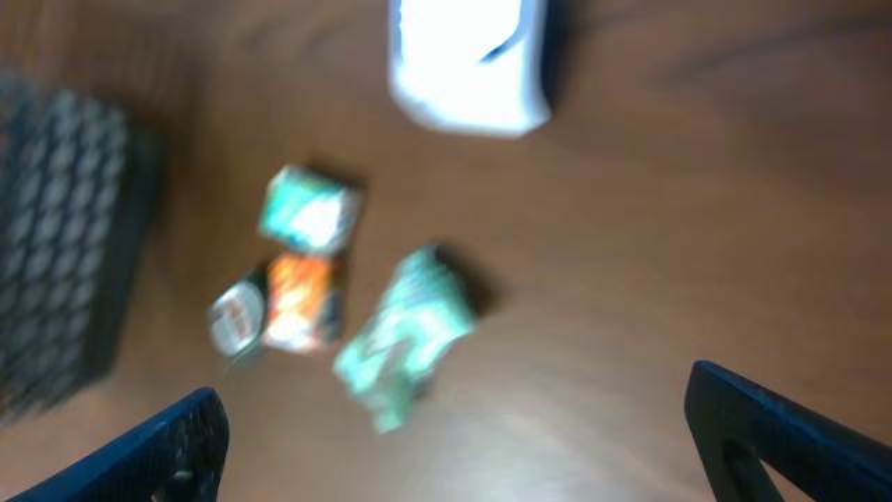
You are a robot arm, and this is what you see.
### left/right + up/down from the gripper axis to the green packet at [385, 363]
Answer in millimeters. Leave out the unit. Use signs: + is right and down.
-40, 129

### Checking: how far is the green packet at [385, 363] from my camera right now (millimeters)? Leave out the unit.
310

